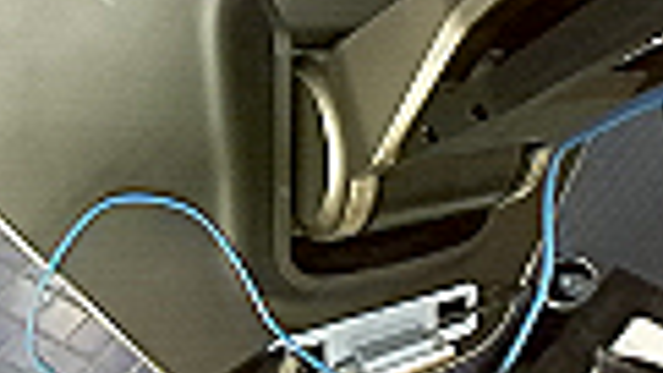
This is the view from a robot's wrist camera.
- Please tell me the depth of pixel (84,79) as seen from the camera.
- 29.3 centimetres.
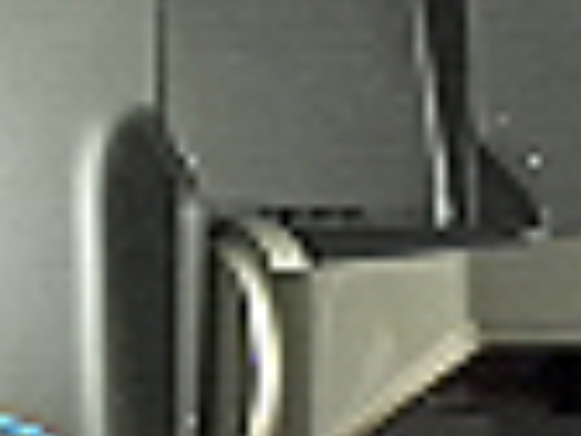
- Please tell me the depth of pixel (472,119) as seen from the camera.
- 55.3 centimetres.
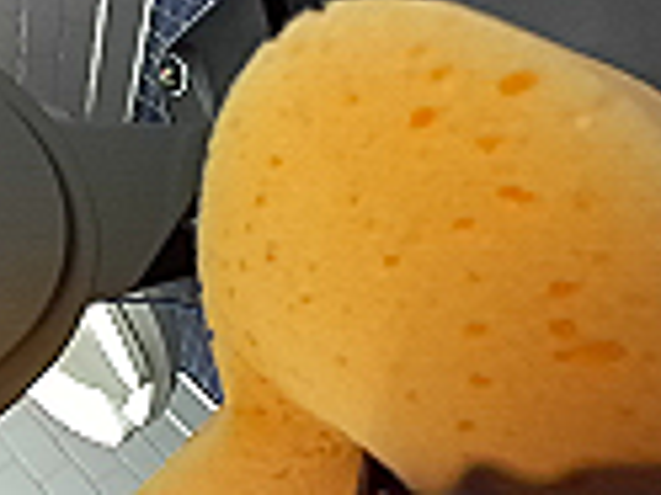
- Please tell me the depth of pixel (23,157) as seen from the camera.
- 15.0 centimetres.
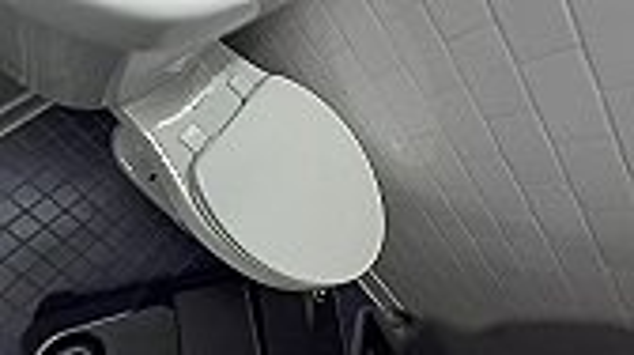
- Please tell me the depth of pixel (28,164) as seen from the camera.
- 78.6 centimetres.
